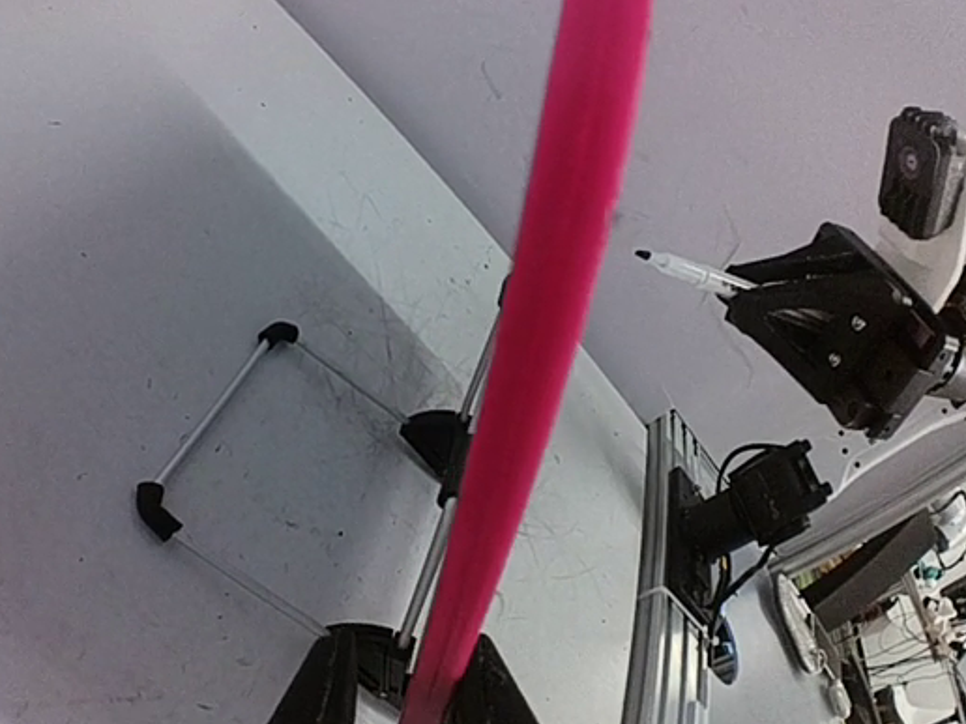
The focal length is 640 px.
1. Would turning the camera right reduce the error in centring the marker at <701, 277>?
yes
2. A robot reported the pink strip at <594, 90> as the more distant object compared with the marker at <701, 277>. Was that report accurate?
no
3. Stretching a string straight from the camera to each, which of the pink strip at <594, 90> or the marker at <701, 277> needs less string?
the pink strip
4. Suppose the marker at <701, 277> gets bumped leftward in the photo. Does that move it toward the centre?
yes
